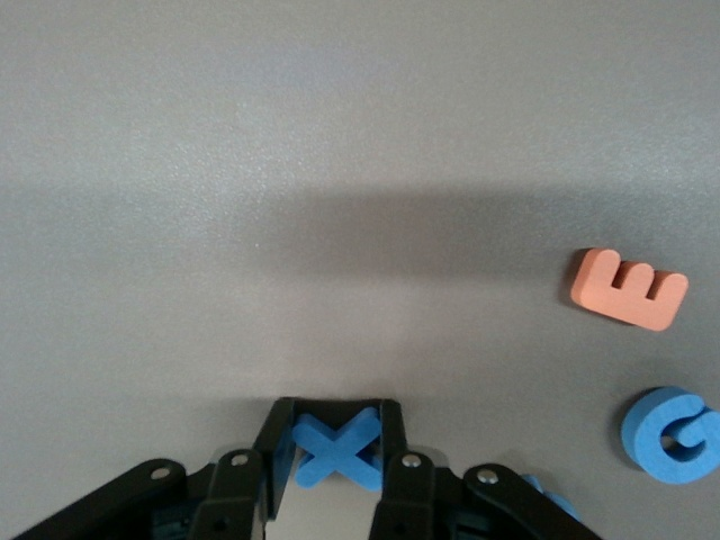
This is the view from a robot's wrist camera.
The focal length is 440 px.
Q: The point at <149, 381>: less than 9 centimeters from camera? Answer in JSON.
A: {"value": false}
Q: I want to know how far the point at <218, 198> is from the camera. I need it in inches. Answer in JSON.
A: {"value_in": 5.8}
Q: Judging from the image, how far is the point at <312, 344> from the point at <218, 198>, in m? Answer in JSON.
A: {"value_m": 0.060}
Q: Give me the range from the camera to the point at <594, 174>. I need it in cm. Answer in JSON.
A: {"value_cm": 14.3}
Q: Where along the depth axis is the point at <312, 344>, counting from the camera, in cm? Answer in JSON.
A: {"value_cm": 15.5}
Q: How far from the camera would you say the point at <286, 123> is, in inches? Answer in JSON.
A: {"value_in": 5.6}
